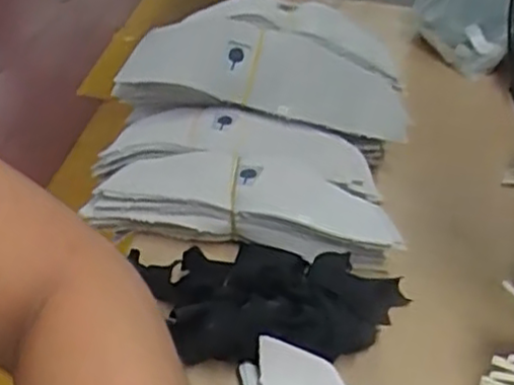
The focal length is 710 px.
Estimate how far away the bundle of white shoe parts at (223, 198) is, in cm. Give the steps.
Opposite edges: (91, 196), (403, 243)
Physical size ≈ 23.0 cm
Size in pixels = √((403 - 91)² + (243 - 196)²) = 316 px
Distance from the camera = focal length · physical size / size in pixels = 710 · 23.0 / 316 = 51.7 cm
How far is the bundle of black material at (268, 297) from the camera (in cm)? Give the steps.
Opposite edges: (160, 302), (410, 300)
Physical size ≈ 15.1 cm
Size in pixels = √((410 - 160)² + (302 - 300)²) = 250 px
Distance from the camera = focal length · physical size / size in pixels = 710 · 15.1 / 250 = 42.9 cm
